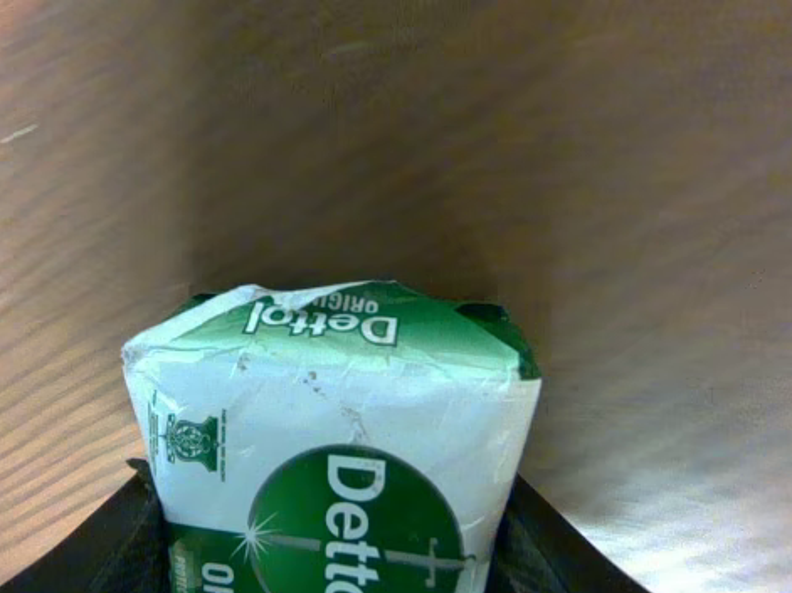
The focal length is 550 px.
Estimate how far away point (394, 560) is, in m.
0.070
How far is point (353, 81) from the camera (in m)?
0.083
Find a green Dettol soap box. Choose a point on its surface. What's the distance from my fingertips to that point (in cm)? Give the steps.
Where the fingertips would meet: at (330, 500), depth ≈ 9.5 cm
Green Dettol soap box: at (333, 400), depth ≈ 6.6 cm
Ahead = object depth − fingertip depth = 6.6 − 9.5 = -2.9 cm
Right of the fingertips ≈ 0.0 cm
Down from the fingertips ≈ -2.3 cm
Distance = √(ahead² + right² + down²) = √((-2.9)² + 0.0² + (-2.3)²) = 3.7 cm
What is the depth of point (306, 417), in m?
0.067
